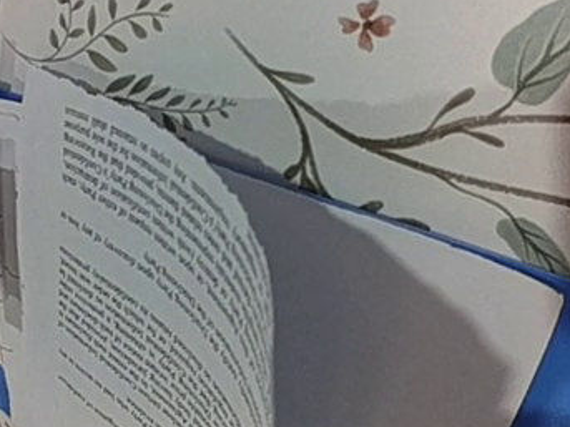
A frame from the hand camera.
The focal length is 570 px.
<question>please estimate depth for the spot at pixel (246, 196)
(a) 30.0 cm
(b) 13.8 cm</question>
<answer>b</answer>
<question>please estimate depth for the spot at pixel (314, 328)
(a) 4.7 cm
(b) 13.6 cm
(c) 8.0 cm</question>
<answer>b</answer>
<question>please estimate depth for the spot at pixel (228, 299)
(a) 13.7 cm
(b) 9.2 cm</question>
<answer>a</answer>
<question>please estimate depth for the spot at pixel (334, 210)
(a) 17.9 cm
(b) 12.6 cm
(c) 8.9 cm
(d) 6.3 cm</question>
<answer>b</answer>
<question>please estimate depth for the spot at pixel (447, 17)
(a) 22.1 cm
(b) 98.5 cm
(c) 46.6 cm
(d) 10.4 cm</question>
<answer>d</answer>
